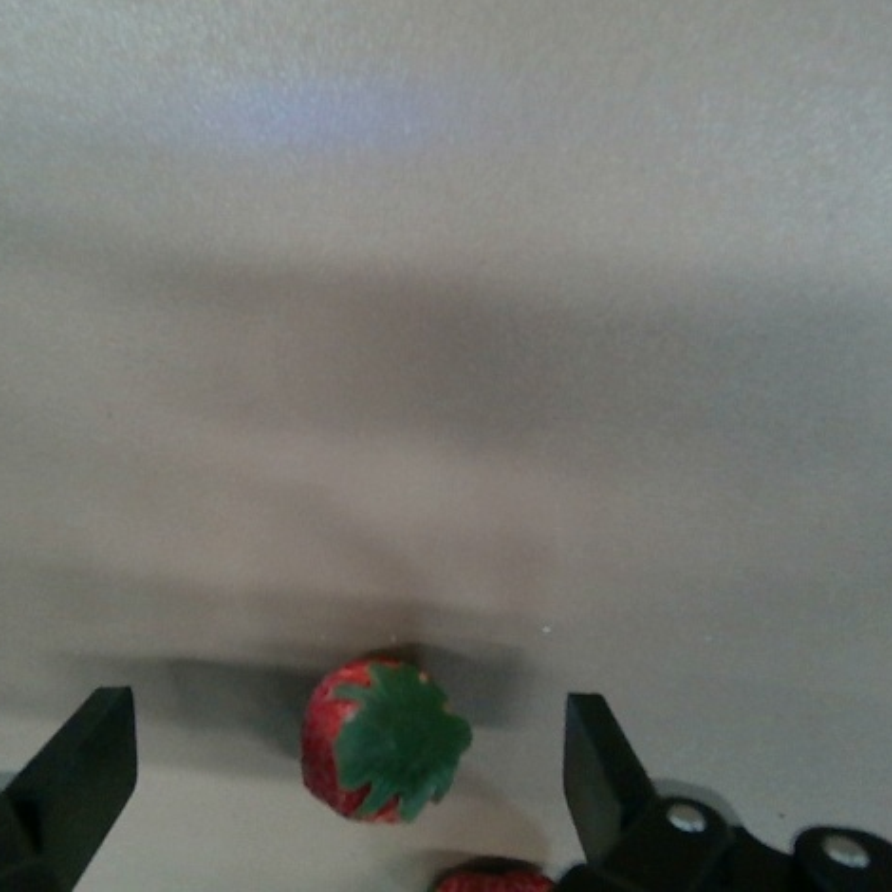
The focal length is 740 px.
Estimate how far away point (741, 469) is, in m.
0.142
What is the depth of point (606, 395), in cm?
13.7
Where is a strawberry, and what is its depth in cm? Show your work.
Position in the image: (386, 741)
Opposite edges: (347, 815), (414, 666)
Apparent span = sqrt((414 - 347)^2 + (815 - 666)^2) = 163 px
Physical span: about 3.0 cm
Distance from the camera = focal length * physical span / apparent span = 740 * 3.0 / 163 = 13.6 cm
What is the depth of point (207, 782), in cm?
16.8
